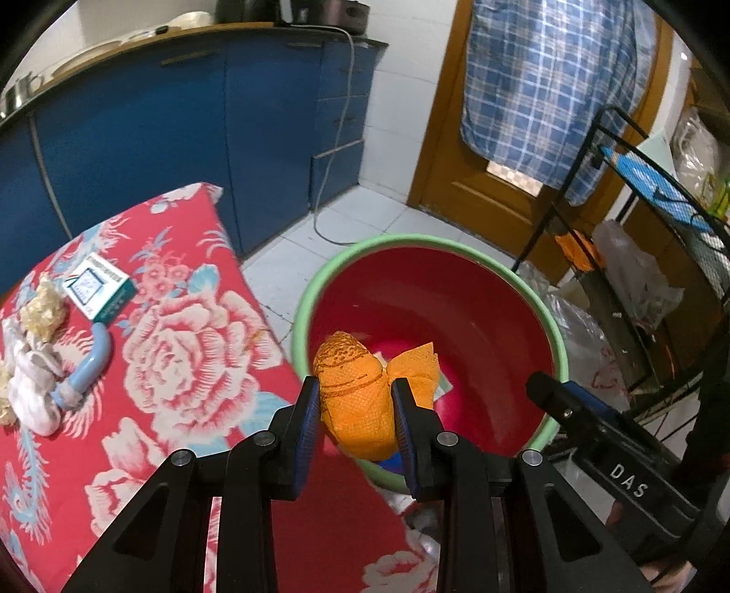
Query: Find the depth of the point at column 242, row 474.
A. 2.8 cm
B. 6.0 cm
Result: B
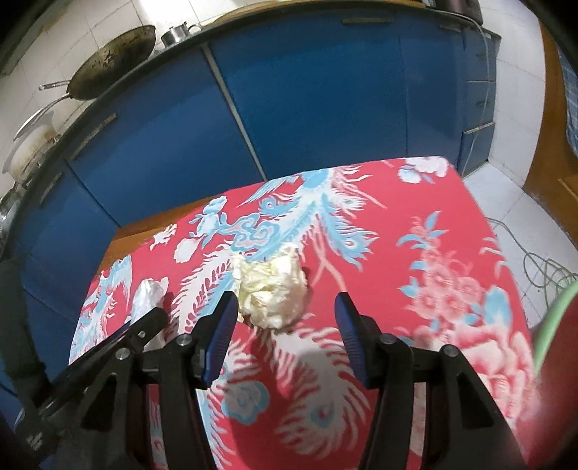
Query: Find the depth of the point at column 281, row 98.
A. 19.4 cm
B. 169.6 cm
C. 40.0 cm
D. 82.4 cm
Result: C
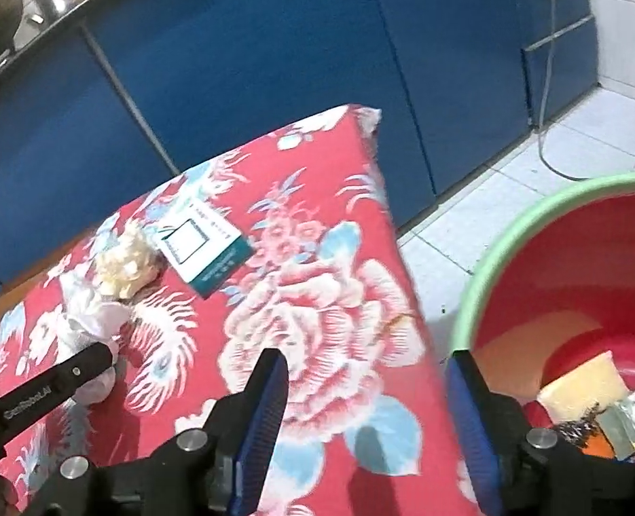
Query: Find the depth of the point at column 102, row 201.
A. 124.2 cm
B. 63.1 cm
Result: B
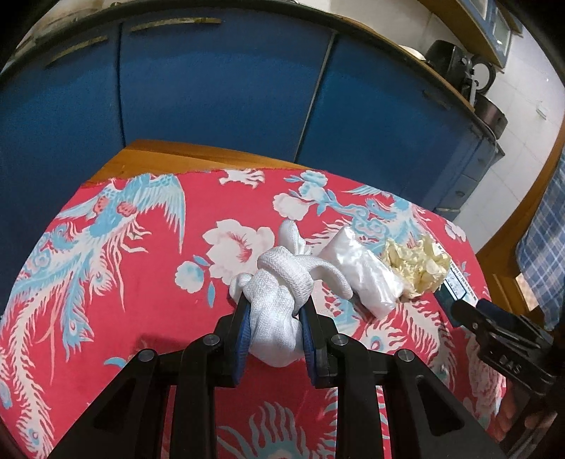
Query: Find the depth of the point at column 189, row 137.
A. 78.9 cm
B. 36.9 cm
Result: B
